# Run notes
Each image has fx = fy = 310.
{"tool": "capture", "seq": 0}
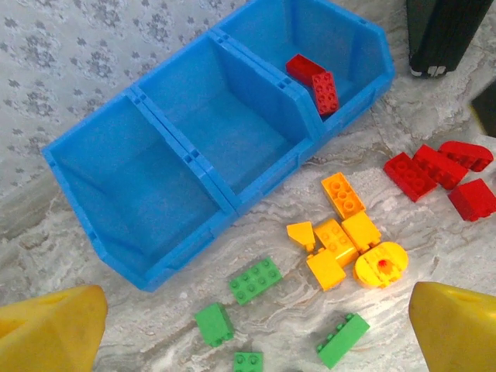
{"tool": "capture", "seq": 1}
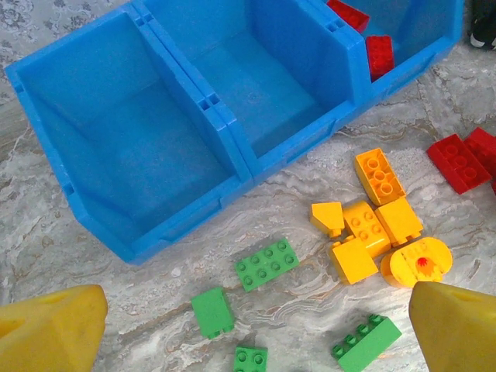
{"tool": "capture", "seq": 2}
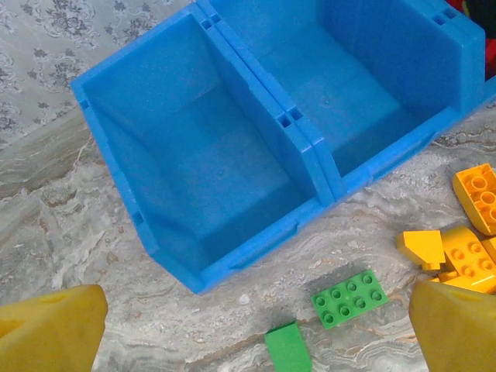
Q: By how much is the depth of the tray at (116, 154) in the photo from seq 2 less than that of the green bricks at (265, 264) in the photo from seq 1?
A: 46 millimeters.
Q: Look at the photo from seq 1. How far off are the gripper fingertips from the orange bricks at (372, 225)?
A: 267 millimeters.
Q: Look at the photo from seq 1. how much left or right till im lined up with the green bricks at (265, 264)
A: Right 11 millimeters.
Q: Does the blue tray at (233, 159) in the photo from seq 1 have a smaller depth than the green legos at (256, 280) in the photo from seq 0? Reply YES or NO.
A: YES.
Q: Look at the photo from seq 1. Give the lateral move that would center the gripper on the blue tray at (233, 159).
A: Left 21 millimeters.
